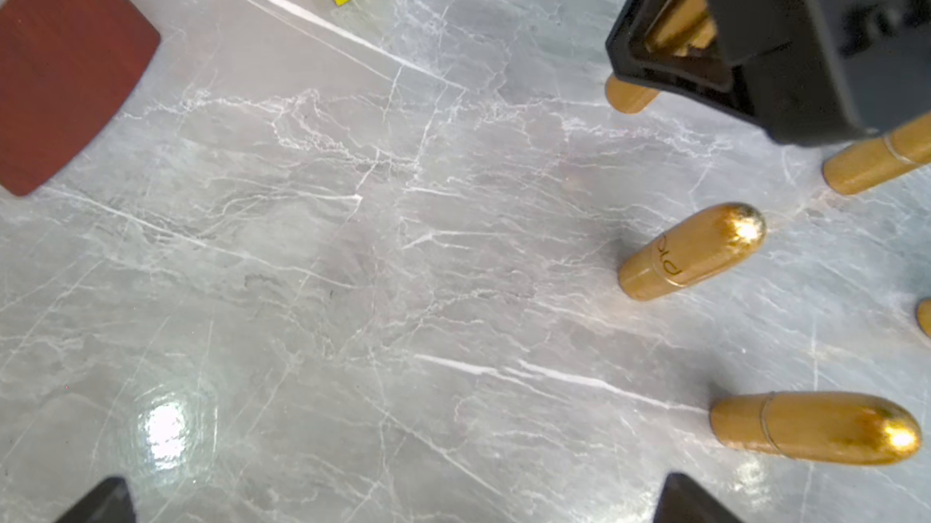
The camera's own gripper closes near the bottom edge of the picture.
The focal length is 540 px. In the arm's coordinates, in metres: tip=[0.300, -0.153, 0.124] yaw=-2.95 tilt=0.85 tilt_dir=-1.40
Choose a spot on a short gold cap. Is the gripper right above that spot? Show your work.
Short gold cap: at (822, 426)
Going straight down, the gripper lands at: (394, 462)
Error right in the image ≈ 0.122 m
Error up in the image ≈ 0.010 m
Image right, in the arm's axes = (cos(yaw), sin(yaw)) = (cos(-2.95), sin(-2.95)) = (-0.982, -0.190)
Image up, in the arm's axes = (-sin(yaw), cos(yaw)) = (0.190, -0.982)
Move = error right × image right + error up × image up = 0.122 × (-0.982, -0.190) + 0.010 × (0.190, -0.982) = (-0.118, -0.033) m
Goal = tip + move = (0.300, -0.153) + (-0.118, -0.033) = (0.182, -0.186) m
Length of the move = √((-0.118)² + (-0.033)²) = 0.123 m
Lined up (within 0.02 m)? 0.123 ≥ 0.02, so no
